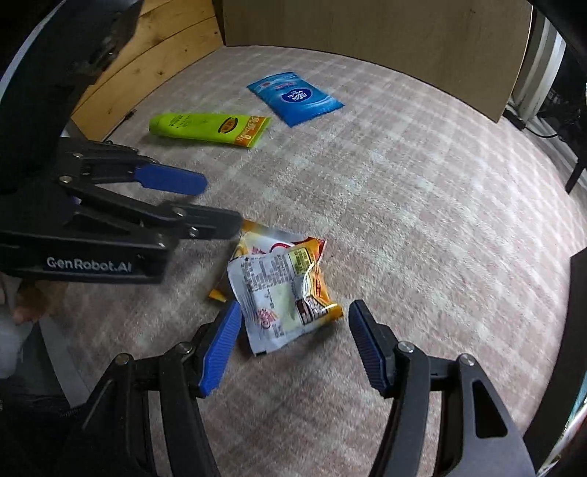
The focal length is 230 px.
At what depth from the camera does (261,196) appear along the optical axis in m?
0.172

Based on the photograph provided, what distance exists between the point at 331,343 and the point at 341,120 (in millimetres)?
196

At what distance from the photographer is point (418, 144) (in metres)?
0.177

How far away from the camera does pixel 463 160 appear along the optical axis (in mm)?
166

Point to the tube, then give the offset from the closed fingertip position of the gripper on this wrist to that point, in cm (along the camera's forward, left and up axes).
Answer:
(208, 128), offset (7.1, 8.8, 15.6)

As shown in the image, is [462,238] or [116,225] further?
[462,238]

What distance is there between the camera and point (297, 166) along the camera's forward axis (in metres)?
0.179

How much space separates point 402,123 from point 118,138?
1.332ft

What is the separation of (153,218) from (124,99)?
40.5 centimetres

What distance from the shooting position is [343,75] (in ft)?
0.769

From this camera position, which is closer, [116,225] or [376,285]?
[116,225]

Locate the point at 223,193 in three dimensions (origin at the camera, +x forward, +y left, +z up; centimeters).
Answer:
(17.8, 5.8, 4.2)

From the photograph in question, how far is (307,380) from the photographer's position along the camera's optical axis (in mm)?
120

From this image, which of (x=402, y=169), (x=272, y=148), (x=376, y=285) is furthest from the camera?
(x=272, y=148)

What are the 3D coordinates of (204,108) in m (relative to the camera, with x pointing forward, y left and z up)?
(0.237, 0.115, 0.176)

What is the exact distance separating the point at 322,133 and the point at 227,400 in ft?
0.755

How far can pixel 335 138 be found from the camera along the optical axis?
0.188m

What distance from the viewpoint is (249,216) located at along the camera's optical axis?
0.545 ft

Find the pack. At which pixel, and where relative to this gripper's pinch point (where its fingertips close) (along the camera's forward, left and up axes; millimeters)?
(295, 97), offset (83, -1, 199)
